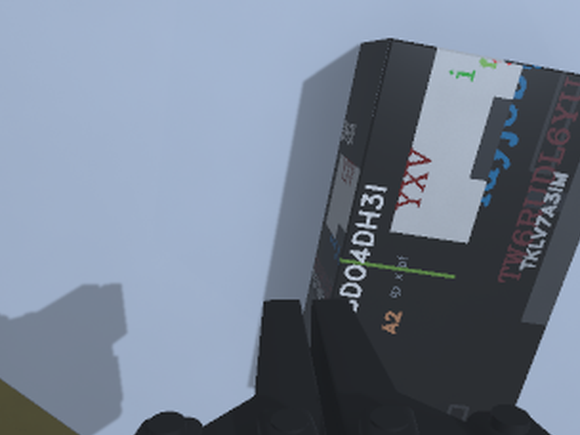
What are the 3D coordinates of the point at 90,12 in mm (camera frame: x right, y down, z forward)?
(-77, -77, 222)

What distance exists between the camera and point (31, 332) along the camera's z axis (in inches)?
9.91

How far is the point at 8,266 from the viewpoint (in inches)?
9.57

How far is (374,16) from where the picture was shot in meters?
0.234

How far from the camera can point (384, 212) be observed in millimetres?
205

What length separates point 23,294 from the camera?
24.7 centimetres

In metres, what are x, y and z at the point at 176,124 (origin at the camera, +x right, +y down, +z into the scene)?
(-0.048, -0.037, 0.236)

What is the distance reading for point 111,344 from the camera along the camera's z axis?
0.257 meters

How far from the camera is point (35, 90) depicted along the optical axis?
0.744ft

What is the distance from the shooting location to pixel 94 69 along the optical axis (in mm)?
227
